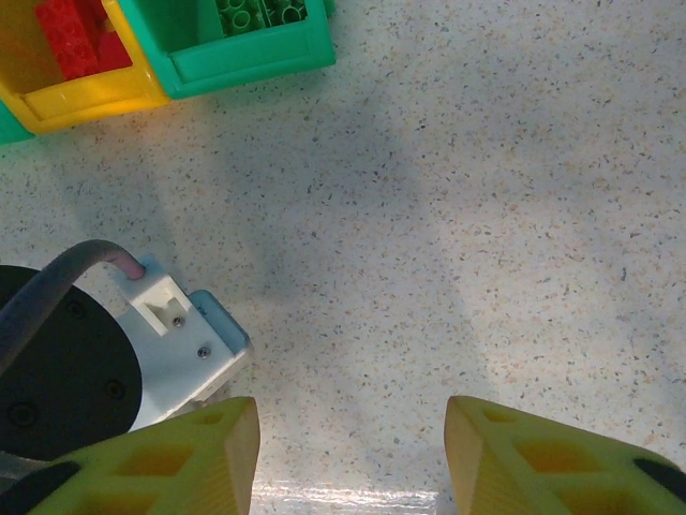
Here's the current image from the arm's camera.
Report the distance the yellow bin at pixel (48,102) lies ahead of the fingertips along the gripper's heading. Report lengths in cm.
25.1 cm
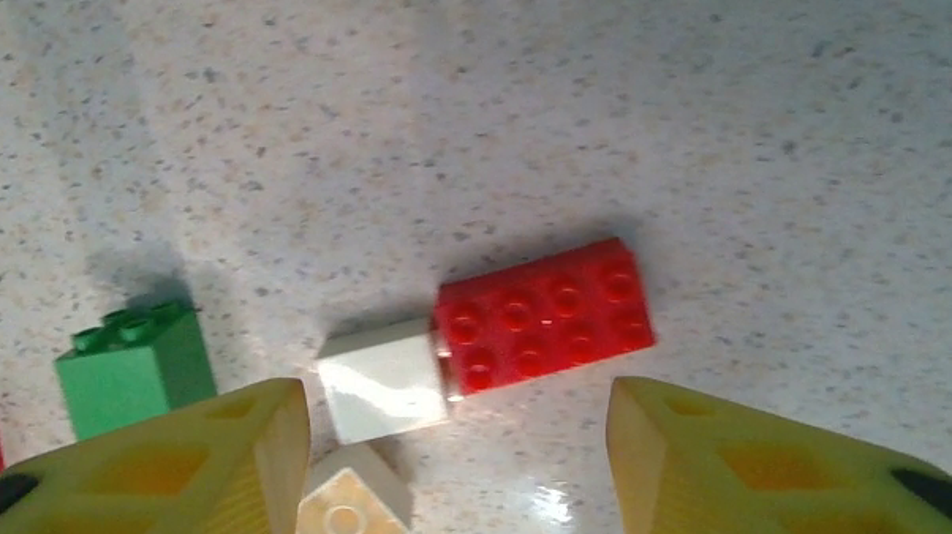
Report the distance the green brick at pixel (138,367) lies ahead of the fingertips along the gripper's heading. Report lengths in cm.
7.1 cm
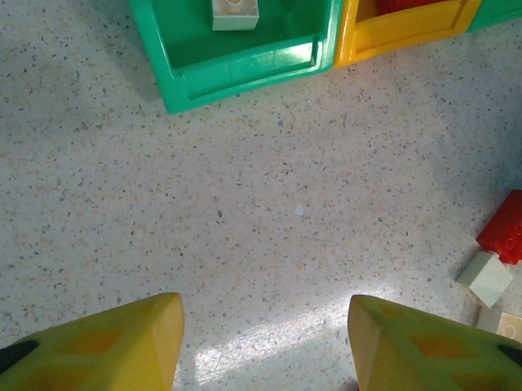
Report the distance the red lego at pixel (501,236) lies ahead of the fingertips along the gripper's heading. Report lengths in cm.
16.7 cm
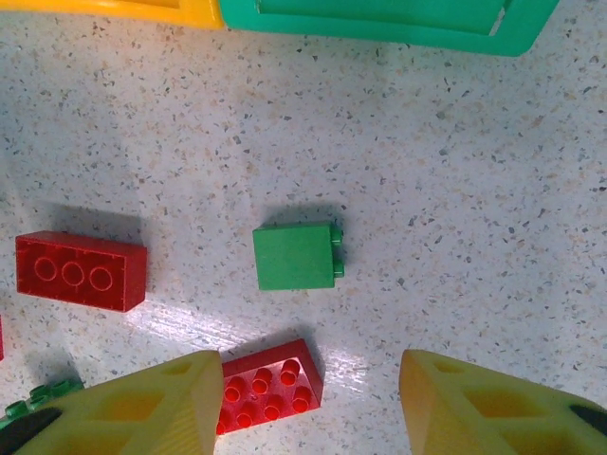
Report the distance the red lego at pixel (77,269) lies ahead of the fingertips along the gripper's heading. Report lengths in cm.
9.6 cm
